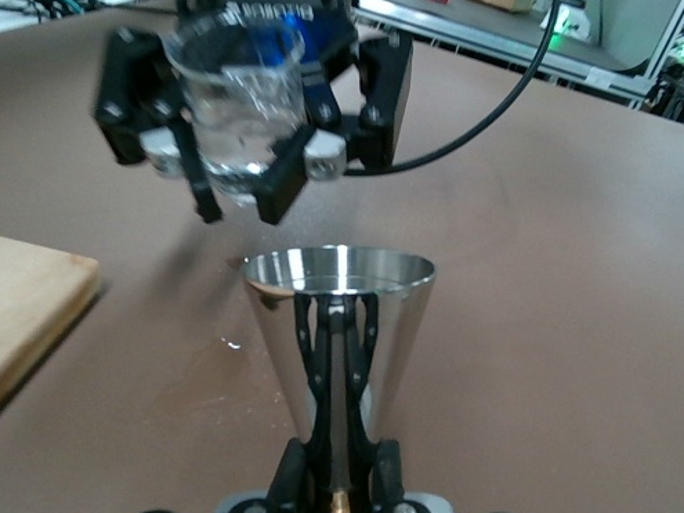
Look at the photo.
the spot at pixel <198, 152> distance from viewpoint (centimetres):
22
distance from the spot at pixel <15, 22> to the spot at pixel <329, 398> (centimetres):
71
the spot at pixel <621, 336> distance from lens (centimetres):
36
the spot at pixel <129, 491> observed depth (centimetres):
20
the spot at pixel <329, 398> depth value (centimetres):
12
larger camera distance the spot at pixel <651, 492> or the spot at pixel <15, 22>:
spot at pixel <15, 22>
